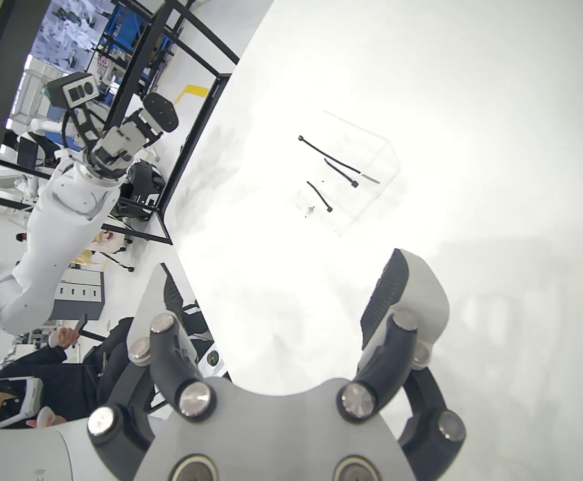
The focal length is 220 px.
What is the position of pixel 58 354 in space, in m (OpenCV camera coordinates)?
(-1.002, 0.515, 0.920)

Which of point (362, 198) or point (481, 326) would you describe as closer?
point (481, 326)

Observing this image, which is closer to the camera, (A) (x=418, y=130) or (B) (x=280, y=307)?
(A) (x=418, y=130)

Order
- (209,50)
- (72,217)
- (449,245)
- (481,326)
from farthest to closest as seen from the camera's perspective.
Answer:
(209,50) → (72,217) → (449,245) → (481,326)

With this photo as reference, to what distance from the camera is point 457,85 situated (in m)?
0.183

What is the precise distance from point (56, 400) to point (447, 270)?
4.404 ft

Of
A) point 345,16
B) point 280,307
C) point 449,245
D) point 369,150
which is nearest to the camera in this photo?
point 449,245

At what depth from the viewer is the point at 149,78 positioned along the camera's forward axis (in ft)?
9.737

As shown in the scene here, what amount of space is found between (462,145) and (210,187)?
402mm

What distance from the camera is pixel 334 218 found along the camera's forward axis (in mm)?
242

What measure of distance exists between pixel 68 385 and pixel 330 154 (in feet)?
4.285

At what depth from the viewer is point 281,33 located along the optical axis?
0.392 m

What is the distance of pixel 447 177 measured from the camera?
0.581 ft

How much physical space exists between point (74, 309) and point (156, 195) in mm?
1515

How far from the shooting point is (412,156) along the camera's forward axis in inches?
7.85

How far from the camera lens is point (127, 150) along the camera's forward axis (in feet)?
1.124

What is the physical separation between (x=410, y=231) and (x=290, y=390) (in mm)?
202

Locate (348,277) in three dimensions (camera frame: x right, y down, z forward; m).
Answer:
(0.065, 0.039, 0.218)

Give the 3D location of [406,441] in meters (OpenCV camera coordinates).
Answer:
(0.038, 0.061, 0.062)

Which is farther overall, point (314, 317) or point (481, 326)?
point (314, 317)

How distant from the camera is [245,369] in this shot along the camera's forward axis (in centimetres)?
28.1

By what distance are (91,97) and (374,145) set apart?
1.396ft

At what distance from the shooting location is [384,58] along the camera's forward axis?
238mm
